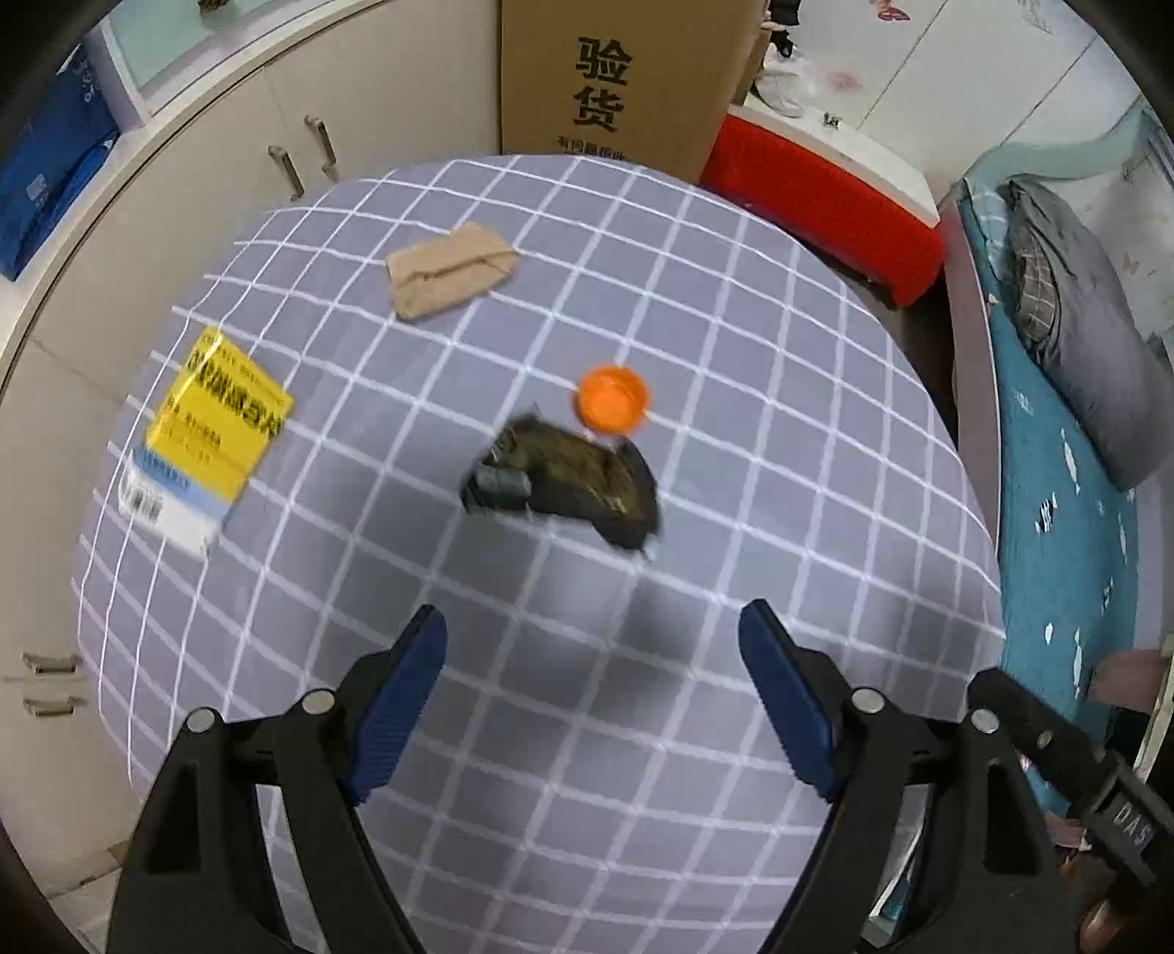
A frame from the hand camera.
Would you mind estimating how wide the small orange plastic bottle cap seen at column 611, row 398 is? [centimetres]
~3.3 cm
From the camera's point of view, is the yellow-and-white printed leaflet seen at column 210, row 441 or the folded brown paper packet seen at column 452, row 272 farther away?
the folded brown paper packet
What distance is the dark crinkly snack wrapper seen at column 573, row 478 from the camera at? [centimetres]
~17.7 cm
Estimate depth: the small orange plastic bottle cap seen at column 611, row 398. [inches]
~7.4 in
